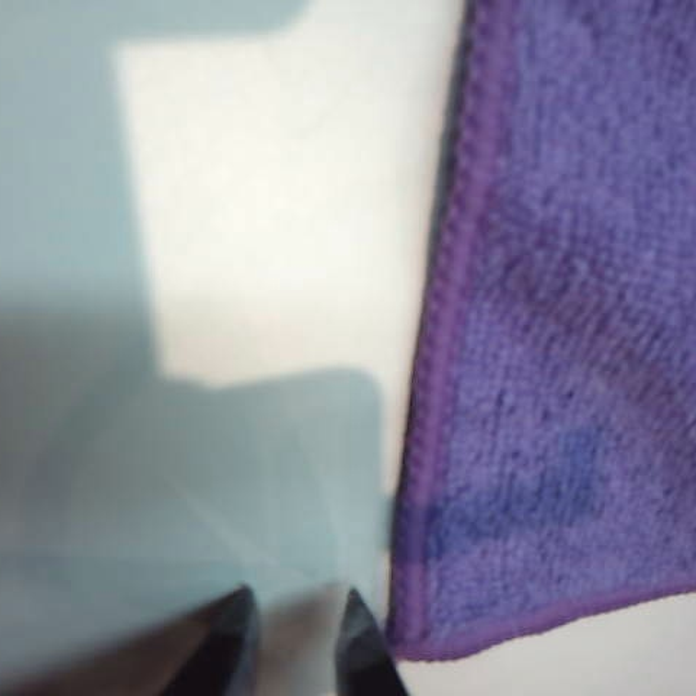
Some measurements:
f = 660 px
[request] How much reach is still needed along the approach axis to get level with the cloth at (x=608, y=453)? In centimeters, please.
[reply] approx. 2.3 cm
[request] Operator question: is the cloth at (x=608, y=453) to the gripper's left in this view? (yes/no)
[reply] no
